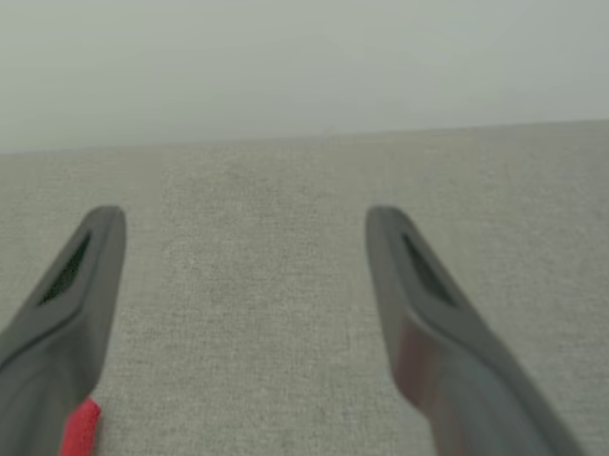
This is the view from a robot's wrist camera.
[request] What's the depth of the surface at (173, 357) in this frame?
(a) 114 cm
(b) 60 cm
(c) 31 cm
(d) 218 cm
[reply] c
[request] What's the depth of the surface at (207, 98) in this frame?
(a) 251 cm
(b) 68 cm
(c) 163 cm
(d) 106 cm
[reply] b
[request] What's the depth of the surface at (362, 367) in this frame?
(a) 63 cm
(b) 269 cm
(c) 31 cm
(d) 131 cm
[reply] c
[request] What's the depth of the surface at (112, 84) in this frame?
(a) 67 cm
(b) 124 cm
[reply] a
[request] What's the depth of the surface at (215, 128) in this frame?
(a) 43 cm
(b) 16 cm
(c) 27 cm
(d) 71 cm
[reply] d
